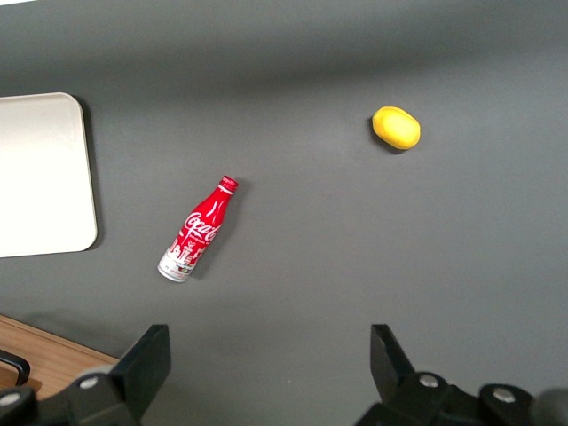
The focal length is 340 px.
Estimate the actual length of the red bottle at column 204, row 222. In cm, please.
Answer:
Maybe 19 cm.
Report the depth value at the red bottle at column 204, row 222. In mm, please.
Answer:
Somewhere near 547 mm.
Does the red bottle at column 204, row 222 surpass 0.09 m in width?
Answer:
no
